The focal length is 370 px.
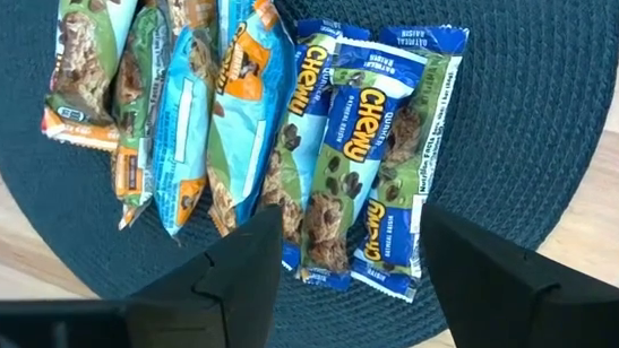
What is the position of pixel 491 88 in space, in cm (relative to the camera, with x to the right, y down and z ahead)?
(8.8, -4.1, 17.3)

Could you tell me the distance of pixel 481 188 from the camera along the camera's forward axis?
0.18 meters

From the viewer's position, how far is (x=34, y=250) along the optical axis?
0.937ft

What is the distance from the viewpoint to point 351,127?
0.546 ft

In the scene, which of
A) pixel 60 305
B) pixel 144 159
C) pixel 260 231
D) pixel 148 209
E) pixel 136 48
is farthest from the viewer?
pixel 148 209

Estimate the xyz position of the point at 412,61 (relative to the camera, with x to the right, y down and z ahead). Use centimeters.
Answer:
(4.5, -4.9, 15.8)

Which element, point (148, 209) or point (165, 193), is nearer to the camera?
point (165, 193)

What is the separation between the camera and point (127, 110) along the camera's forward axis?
0.660 ft

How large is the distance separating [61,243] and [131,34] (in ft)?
0.56

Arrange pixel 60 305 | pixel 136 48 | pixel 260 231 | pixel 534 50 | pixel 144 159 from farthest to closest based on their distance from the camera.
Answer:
pixel 144 159 → pixel 136 48 → pixel 534 50 → pixel 260 231 → pixel 60 305

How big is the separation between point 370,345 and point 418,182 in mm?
111

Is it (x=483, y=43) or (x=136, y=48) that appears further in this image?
(x=136, y=48)

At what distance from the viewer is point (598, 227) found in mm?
179

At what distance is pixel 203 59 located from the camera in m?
0.16

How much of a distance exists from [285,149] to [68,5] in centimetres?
12.7

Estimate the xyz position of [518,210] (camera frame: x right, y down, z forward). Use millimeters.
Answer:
(107, 19, 184)

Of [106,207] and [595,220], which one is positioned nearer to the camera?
[595,220]

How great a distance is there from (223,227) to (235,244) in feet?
0.46

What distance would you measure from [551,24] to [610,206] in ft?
0.31

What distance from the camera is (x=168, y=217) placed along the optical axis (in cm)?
20.4

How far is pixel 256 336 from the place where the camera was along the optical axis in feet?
0.26

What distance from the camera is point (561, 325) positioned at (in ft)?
0.18

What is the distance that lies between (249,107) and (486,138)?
4.60 inches
